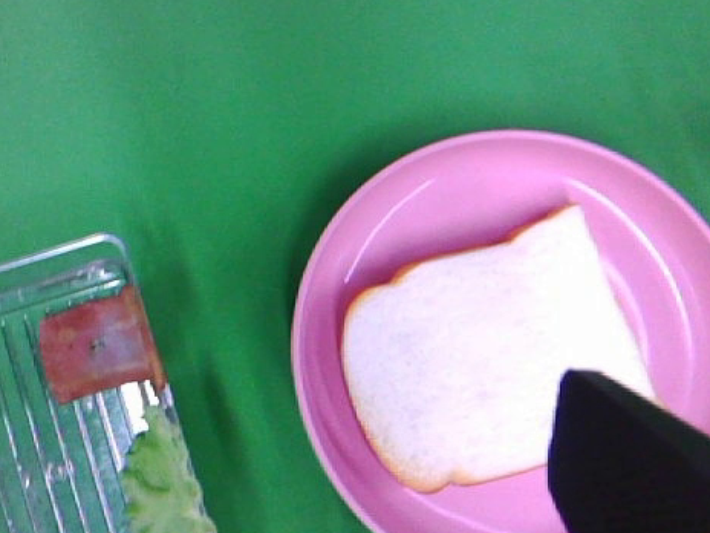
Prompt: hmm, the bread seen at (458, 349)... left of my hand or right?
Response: right

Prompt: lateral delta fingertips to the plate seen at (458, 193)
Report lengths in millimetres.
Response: right 98 mm

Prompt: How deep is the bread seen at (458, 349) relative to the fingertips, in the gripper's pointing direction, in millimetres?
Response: around 195 mm

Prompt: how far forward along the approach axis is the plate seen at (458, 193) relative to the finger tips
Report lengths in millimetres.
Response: around 247 mm

